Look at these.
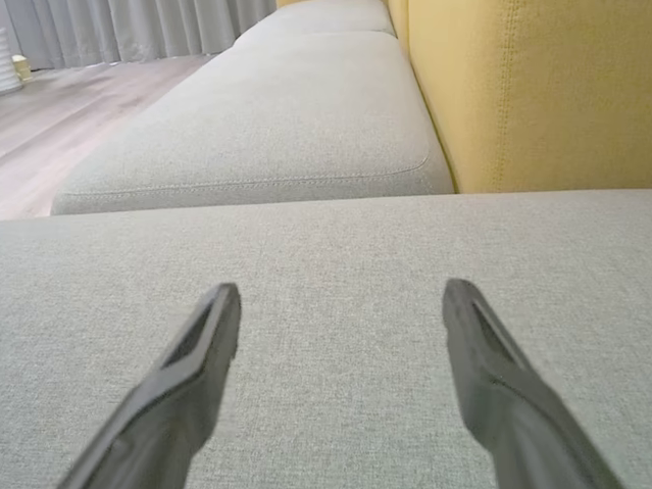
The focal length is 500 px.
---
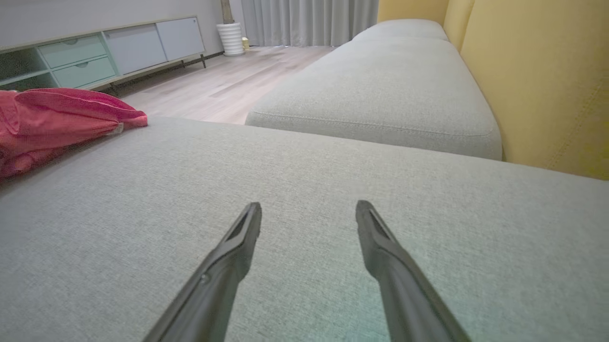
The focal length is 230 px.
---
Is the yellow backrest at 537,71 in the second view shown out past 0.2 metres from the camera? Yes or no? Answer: Yes.
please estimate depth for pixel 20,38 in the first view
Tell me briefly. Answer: 3.8 metres from the camera.
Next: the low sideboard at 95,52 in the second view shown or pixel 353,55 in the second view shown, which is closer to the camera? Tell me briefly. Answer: Should be pixel 353,55 in the second view shown.
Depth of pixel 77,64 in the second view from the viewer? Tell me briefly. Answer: Roughly 1.6 metres from the viewpoint.
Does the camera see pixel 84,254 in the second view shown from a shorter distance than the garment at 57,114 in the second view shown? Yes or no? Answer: Yes.
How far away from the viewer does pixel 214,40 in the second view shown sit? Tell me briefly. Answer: 3.1 metres or so.
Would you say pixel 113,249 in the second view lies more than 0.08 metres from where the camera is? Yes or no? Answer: Yes.
